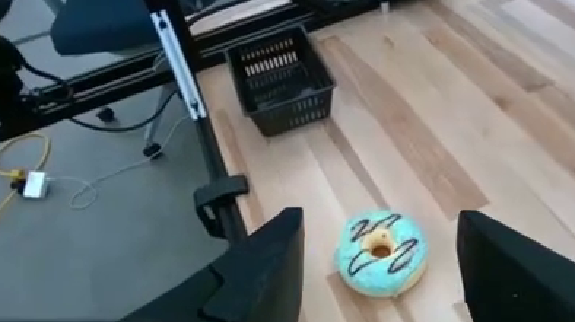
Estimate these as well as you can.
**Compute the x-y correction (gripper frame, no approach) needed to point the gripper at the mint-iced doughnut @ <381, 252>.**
2.7 cm to the right, 18.0 cm down

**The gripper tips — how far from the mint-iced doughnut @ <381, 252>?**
32.3 cm

